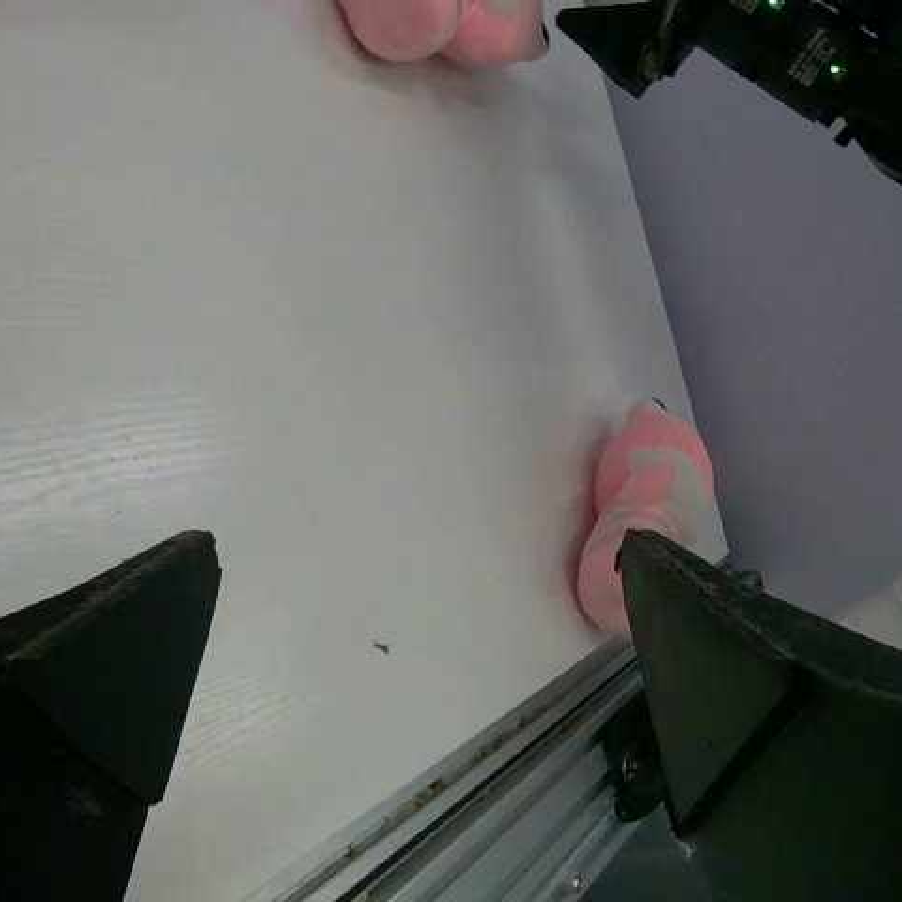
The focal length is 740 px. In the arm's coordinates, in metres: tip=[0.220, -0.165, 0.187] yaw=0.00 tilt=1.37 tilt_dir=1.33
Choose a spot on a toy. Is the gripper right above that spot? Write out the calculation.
Toy: at (472, 32)
Going straight down, the gripper lands at: (49, 633)
Gap right in the picture ≈ 0.167 m
Gap up in the picture ≈ 0.399 m
Picture right, in the arm's axes = (cos(yaw), sin(yaw)) = (cos(0.00), sin(0.00)) = (1.000, 0.000)
Picture up, in the arm's axes = (-sin(yaw), cos(yaw)) = (0.000, 1.000)
Move = gap right × picture right + gap up × picture up = 0.167 × (1.000, 0.000) + 0.399 × (0.000, 1.000) = (0.167, 0.399) m
Goal = tip + move = (0.220, -0.165) + (0.167, 0.399) = (0.387, 0.234) m
Distance to move = √(0.167² + 0.399²) = 0.433 m
Lined up (within 0.02 m)? 0.433 ≥ 0.02, so no
